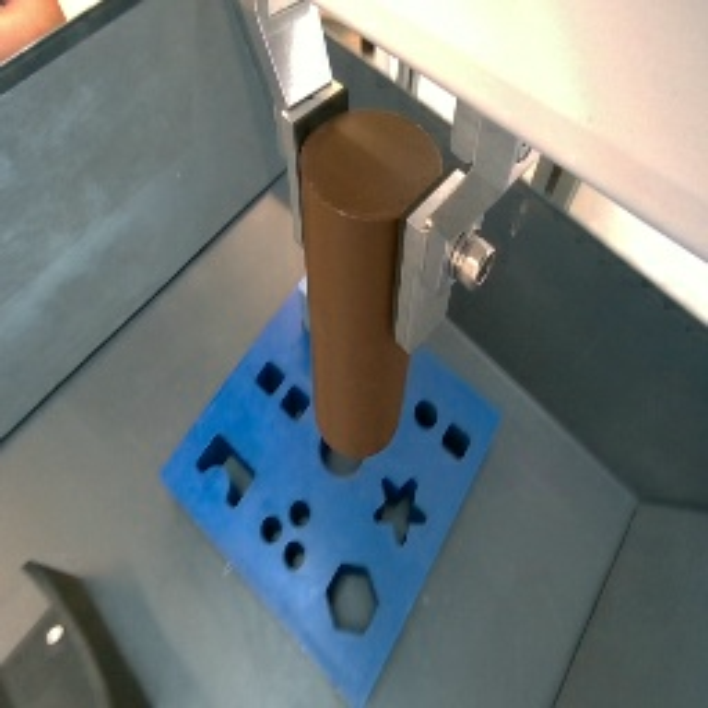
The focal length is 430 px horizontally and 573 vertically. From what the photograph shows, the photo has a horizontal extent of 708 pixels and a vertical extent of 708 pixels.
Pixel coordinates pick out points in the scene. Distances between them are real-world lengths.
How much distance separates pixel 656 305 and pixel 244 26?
0.513 meters

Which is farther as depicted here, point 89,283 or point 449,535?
point 89,283

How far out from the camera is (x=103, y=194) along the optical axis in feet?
1.585

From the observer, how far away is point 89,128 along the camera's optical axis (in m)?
0.472

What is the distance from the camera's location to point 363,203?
0.115 m

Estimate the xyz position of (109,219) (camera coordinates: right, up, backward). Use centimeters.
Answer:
(-26.9, 11.4, -48.7)

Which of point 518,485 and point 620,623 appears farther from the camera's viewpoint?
point 518,485

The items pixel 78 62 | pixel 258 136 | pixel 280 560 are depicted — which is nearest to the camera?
pixel 280 560

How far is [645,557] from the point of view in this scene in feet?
1.274

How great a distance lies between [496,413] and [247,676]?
11.32 inches

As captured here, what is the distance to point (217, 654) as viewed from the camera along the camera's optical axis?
0.382 m

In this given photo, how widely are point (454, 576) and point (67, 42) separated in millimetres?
581

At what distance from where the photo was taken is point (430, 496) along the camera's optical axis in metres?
0.382

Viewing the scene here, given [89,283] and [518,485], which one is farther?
[89,283]

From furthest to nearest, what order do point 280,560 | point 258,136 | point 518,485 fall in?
point 258,136 > point 518,485 > point 280,560

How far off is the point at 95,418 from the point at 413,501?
0.344 meters

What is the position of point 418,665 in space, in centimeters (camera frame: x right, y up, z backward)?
(6.4, -20.6, -37.8)

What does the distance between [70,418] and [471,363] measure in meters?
0.442

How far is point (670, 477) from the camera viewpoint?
39.3 cm

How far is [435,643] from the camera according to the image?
384 millimetres

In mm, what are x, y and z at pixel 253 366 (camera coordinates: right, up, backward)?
(-92, -9, -429)

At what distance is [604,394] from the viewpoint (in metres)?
0.407

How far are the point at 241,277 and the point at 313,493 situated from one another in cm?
23.9
